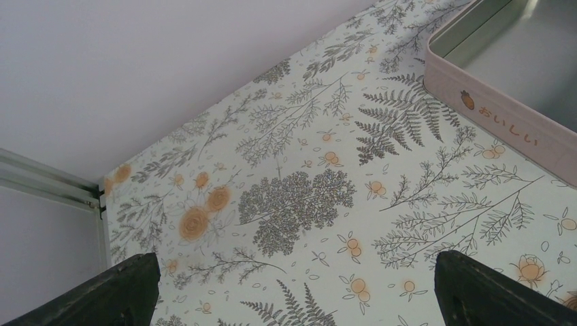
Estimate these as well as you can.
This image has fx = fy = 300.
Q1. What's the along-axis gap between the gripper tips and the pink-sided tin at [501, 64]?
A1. approx. 257 mm

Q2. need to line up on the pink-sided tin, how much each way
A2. 221 mm to the right, 35 mm up

